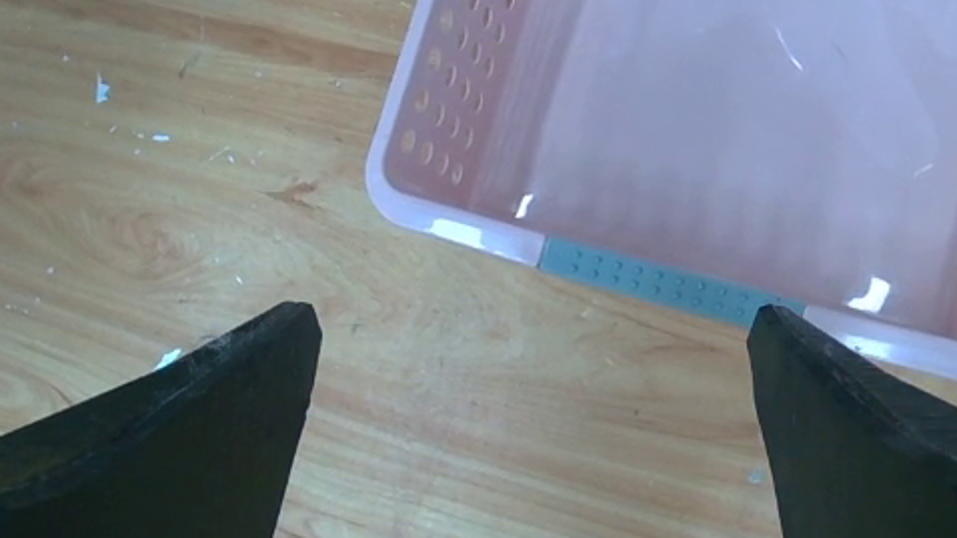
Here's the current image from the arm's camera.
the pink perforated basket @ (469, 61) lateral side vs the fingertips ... left
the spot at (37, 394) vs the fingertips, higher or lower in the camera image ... lower
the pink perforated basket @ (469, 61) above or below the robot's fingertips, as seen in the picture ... above
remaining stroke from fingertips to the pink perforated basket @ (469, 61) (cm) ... 16.9
